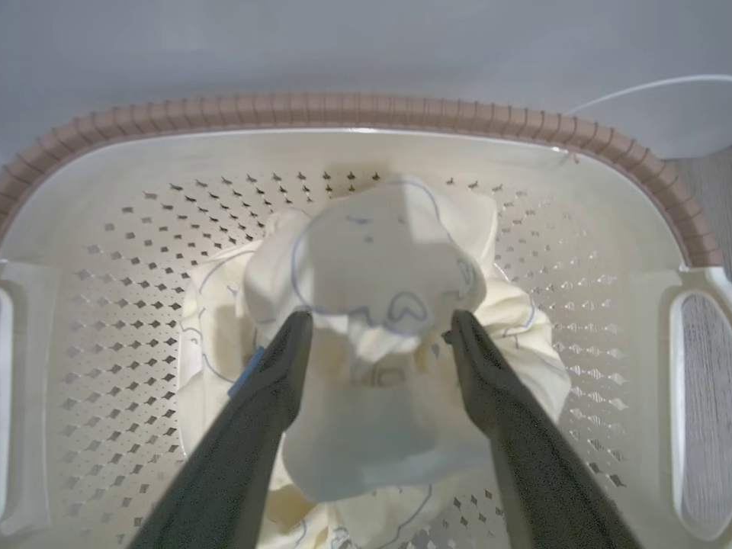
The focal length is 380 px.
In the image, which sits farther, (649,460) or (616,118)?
(616,118)

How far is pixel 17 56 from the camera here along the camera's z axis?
4.91 inches

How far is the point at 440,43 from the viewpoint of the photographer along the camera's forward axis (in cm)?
13.2

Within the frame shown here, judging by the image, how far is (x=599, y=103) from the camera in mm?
184

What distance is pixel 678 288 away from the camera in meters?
0.121

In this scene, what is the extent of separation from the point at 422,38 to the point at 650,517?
19.0 centimetres

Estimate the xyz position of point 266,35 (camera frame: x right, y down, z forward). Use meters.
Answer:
(-0.034, -0.081, 0.124)

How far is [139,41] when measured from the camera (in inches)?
4.85

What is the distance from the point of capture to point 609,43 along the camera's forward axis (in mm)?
133

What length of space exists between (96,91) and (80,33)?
0.037 m

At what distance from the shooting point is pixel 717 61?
0.145 metres

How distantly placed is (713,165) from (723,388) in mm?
201

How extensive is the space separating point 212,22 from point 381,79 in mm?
66

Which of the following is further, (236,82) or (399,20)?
(236,82)

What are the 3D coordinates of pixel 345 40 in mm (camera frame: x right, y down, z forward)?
(-8, -83, 128)

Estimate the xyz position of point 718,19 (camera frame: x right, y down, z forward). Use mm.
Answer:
(127, -93, 118)

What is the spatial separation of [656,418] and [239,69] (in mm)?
202

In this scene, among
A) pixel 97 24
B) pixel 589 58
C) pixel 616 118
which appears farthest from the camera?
pixel 616 118

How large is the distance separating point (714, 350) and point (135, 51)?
0.446m

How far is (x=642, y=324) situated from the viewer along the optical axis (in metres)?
0.136

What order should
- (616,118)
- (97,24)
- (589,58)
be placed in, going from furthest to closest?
(616,118)
(589,58)
(97,24)

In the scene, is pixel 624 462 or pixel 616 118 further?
pixel 616 118

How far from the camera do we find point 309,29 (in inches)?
4.79
